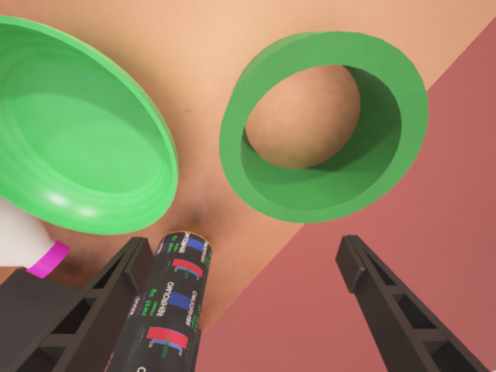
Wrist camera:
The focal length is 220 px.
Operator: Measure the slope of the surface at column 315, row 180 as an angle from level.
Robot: approximately 90 deg
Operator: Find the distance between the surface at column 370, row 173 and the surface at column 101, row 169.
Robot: approximately 189 mm
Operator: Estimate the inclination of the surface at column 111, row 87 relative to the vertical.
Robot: approximately 90 deg
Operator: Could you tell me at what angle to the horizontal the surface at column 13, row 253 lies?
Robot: approximately 48 deg
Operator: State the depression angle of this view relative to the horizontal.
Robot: approximately 55 deg
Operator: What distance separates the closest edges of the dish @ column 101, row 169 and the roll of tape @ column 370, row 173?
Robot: approximately 30 mm
